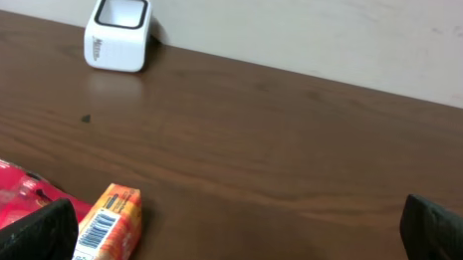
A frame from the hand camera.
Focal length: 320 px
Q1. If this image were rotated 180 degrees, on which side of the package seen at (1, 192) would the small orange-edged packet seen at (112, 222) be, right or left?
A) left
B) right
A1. A

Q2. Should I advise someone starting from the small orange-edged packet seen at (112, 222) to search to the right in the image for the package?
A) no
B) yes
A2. A

